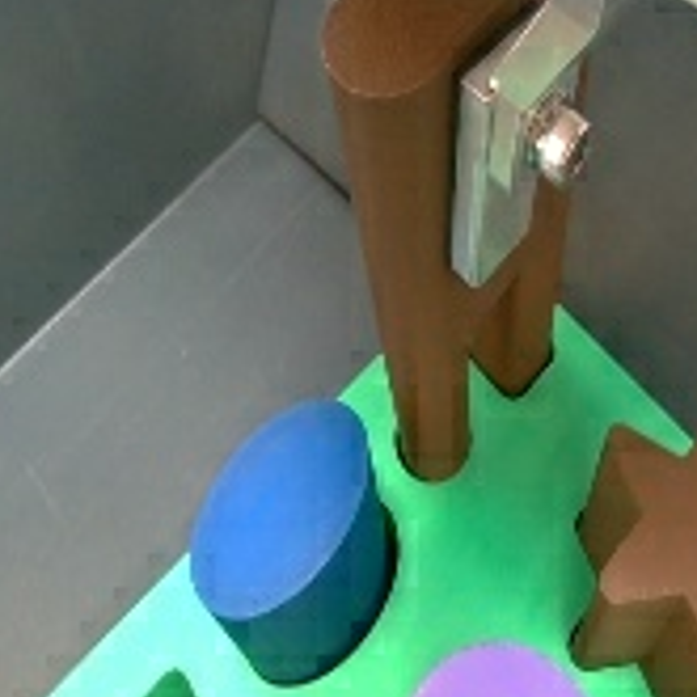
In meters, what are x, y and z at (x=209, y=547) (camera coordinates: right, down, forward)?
(-0.038, 0.041, 0.187)

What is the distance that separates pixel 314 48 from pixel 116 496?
19.3 cm

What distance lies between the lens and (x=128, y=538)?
0.28 meters

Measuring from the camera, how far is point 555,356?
0.22m

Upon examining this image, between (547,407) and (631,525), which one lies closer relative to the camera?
(631,525)

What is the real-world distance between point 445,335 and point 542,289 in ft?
0.16

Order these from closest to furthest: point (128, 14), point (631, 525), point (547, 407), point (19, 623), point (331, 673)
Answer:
1. point (631, 525)
2. point (331, 673)
3. point (547, 407)
4. point (19, 623)
5. point (128, 14)

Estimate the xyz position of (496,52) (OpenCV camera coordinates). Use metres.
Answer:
(0.025, -0.037, 0.106)

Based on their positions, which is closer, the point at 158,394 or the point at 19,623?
the point at 19,623

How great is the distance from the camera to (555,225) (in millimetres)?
172

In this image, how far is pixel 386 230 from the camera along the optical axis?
12.5cm

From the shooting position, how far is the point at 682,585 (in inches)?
5.93

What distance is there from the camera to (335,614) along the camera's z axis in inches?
7.22

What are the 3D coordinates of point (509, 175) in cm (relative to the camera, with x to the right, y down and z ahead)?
(2.7, -2.2, 10.8)

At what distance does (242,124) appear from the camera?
37.6 centimetres

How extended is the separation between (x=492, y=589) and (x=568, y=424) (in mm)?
48

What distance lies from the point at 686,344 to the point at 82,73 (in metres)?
0.28

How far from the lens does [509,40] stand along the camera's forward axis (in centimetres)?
10.7

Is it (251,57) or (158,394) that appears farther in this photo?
(251,57)

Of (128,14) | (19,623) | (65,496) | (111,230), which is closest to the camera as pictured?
(19,623)

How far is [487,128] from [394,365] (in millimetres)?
65

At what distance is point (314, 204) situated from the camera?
1.144ft

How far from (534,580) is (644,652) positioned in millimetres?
32
